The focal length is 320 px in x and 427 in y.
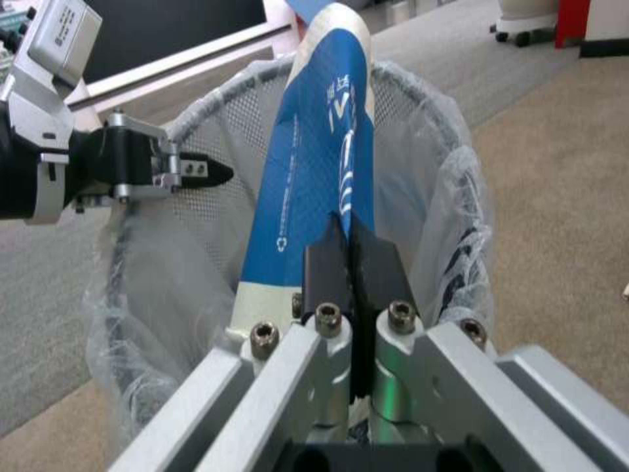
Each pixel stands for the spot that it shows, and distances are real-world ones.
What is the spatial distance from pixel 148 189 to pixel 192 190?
1.60 inches

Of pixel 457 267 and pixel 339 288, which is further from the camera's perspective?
pixel 457 267

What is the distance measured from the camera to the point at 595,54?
1.358m

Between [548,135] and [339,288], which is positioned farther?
[548,135]

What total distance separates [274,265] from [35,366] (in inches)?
32.38

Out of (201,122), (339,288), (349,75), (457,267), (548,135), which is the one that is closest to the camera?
(339,288)

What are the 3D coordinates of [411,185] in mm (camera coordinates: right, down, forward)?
(73, -31, 247)

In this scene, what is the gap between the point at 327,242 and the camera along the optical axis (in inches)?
4.42

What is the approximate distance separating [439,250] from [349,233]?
4.60 inches

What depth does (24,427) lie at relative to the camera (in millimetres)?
574

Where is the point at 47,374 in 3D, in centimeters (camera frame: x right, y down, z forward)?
(-56.4, 21.4, 65.7)

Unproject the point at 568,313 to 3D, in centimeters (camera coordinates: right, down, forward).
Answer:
(40.5, 9.2, 51.1)

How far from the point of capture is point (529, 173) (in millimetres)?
830

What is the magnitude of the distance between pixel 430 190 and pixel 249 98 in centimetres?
16.0

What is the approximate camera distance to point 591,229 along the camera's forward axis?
2.082ft

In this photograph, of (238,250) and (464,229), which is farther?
(238,250)

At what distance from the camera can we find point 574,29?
1.531m

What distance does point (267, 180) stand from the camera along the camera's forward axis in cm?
16.7

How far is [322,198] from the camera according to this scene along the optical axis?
14.6 centimetres

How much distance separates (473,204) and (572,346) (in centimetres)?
42.1

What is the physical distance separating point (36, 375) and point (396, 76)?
0.835 metres

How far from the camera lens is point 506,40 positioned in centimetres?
196.1

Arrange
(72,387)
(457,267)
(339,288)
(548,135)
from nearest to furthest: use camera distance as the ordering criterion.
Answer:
(339,288), (457,267), (72,387), (548,135)
